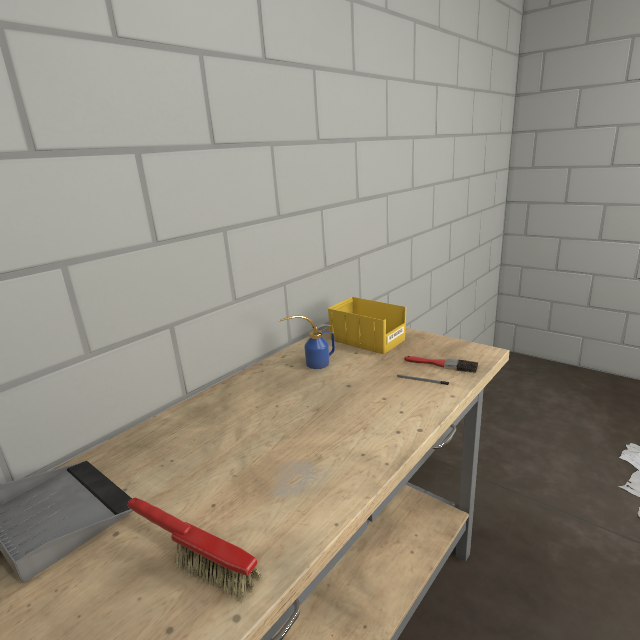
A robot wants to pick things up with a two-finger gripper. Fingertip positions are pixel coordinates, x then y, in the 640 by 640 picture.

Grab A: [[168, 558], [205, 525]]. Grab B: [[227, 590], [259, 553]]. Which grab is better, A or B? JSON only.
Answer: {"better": "A", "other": "off_balance"}

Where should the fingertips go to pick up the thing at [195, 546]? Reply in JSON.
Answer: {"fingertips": [[174, 559], [205, 526]]}

